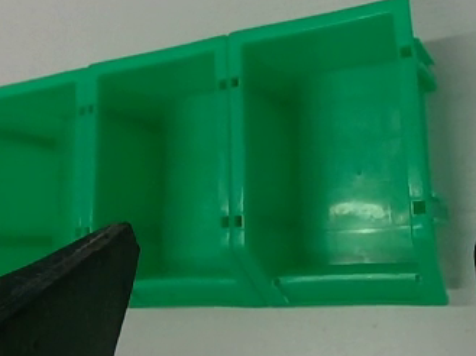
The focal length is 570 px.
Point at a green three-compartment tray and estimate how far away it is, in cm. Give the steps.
Location: (259, 154)
Edge pixels: (196, 42), (209, 304)
Apparent size = √((209 − 196)² + (304 − 42)²) = 262 px
Real size ≈ 18.1 cm
Distance = focal length × real size ÷ apparent size = 570 × 18.1 ÷ 262 = 39.4 cm
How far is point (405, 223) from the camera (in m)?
0.38
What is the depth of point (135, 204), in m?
0.44
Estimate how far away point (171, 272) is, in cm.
42.3
